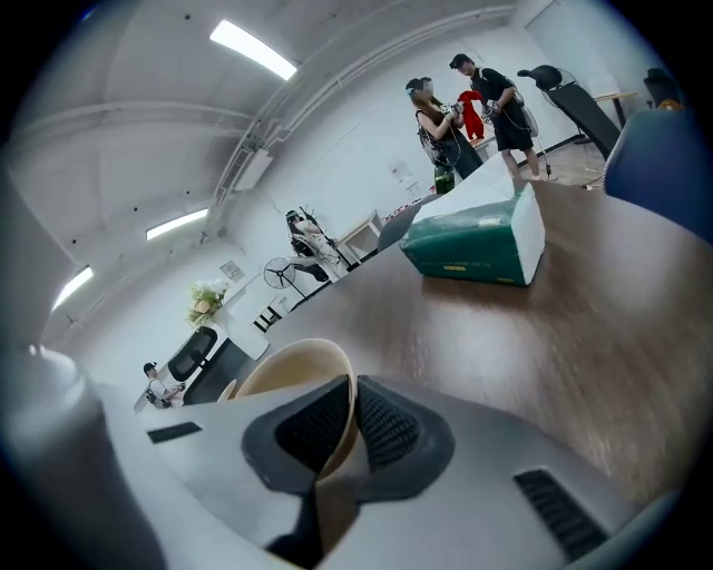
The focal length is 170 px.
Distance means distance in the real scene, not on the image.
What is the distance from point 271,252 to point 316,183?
201.9 cm

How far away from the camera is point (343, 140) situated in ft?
7.508

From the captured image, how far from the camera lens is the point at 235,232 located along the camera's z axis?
3716 mm

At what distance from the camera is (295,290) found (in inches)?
167.59

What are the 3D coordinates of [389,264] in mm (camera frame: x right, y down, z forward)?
(80, -66, 394)

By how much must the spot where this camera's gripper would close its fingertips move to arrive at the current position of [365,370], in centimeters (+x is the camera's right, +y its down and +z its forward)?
(1.9, 4.2, 8.7)

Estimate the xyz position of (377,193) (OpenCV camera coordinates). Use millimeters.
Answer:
(369, -1725, 2675)

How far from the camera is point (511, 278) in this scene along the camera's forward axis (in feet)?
0.404

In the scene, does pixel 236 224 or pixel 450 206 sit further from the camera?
pixel 236 224

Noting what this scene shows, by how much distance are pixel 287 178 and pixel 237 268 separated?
2474 mm

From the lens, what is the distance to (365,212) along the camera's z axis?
290.5 centimetres

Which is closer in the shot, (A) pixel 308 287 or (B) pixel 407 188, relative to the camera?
(B) pixel 407 188

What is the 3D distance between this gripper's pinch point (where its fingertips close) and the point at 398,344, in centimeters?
10.2

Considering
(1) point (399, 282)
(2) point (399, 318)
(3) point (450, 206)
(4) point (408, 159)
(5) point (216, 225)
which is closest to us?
(3) point (450, 206)

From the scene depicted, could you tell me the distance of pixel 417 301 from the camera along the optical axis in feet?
0.738

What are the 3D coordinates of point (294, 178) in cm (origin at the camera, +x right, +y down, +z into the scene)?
(-119.3, -220.8, 280.8)

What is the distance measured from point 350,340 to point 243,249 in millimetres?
4938

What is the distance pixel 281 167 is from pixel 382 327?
3832 mm

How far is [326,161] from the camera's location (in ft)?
8.338

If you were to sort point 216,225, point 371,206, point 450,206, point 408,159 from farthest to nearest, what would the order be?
1. point 216,225
2. point 371,206
3. point 408,159
4. point 450,206

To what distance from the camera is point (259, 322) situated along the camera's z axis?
332.2cm

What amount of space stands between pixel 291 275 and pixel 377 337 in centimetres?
409.2

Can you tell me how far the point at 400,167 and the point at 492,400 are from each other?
10.391 feet

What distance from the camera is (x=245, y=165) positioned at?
2.170 meters

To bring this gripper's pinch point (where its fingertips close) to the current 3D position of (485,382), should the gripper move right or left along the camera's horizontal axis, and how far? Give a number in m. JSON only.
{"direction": "right", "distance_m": 0.102}

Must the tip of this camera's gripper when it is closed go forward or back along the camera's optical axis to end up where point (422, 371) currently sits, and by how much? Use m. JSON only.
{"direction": "forward", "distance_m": 0.036}
